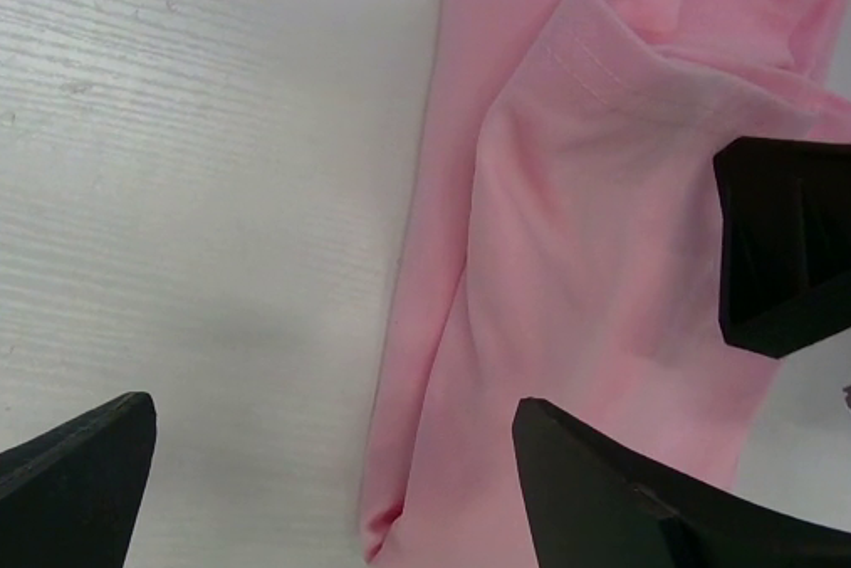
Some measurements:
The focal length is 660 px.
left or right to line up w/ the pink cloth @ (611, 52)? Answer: Right.
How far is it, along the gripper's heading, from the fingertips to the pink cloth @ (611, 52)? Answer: ~129 millimeters.
